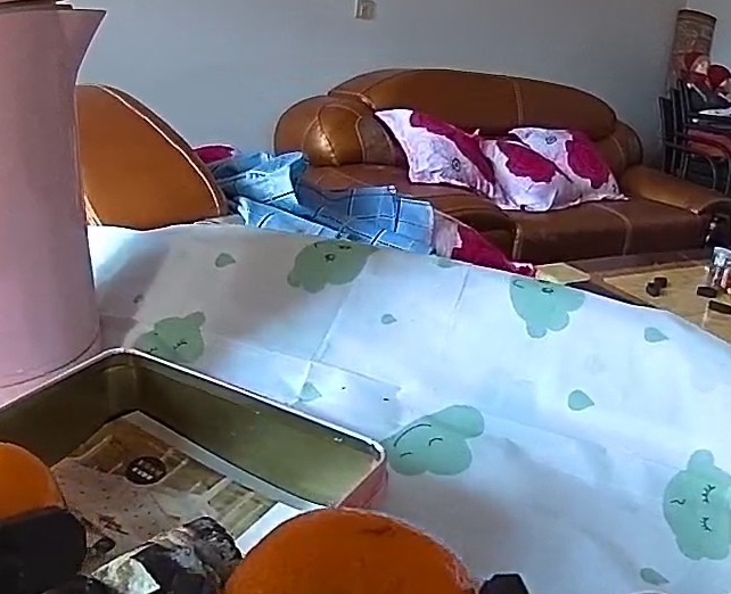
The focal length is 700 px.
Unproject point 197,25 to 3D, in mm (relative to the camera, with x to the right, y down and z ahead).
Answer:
(-613, -1040, 2448)

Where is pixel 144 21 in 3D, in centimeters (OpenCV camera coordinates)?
(-78.3, -102.9, 232.3)

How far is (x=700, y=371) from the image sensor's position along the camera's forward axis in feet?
1.15

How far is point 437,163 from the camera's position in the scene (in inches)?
93.86

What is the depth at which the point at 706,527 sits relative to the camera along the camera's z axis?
0.990ft

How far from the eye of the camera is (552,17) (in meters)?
3.42

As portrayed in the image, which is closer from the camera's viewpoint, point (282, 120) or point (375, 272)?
point (375, 272)

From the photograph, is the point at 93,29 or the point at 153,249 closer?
the point at 93,29

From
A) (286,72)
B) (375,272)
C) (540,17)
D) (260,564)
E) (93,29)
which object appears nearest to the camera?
(260,564)

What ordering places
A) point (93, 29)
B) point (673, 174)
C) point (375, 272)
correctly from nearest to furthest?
point (93, 29), point (375, 272), point (673, 174)

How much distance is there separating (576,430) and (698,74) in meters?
4.09

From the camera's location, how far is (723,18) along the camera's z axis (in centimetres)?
384.2

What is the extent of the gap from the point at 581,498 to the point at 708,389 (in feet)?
0.33

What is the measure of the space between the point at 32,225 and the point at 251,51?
8.072 feet

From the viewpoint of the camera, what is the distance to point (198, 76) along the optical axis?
8.271 ft

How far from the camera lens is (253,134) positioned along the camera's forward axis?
2.73m

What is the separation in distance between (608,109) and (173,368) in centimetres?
369.5

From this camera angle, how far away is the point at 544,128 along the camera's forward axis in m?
3.08

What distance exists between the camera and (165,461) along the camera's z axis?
0.31 meters

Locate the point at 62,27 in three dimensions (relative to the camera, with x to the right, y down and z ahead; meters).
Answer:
(-0.156, -0.148, 0.326)

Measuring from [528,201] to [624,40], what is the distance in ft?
6.28

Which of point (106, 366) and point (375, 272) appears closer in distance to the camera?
point (106, 366)

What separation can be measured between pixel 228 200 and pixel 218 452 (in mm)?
1060
